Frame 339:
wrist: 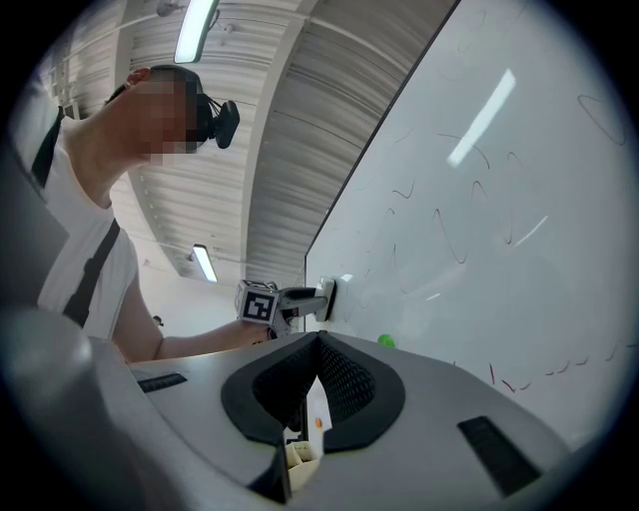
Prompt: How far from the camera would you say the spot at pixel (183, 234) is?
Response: approx. 218.5 centimeters

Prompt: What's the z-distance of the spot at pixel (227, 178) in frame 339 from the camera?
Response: approx. 156.4 centimeters

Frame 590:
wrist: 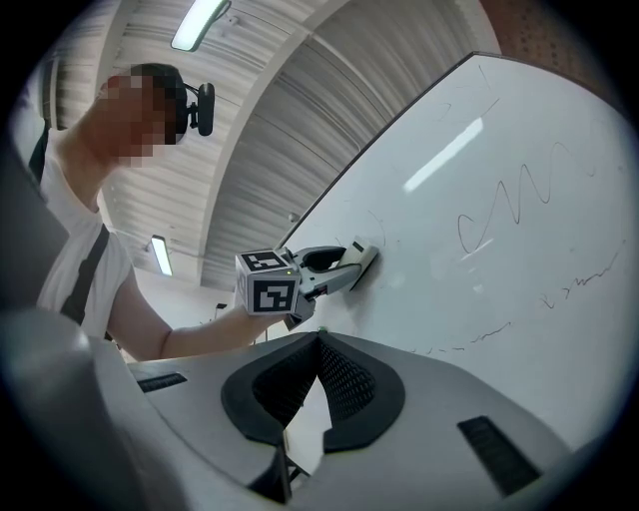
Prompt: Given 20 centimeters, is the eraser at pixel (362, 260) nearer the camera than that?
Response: no

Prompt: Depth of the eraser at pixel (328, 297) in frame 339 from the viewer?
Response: approx. 35.6 centimeters

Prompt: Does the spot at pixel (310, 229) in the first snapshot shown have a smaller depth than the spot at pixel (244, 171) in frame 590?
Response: no

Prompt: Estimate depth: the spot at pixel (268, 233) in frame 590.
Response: approx. 240.4 centimeters

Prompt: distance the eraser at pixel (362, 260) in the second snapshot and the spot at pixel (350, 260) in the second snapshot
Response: approx. 2.5 centimeters

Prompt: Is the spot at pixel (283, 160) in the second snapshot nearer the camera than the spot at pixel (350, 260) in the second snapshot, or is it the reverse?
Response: the spot at pixel (350, 260) in the second snapshot

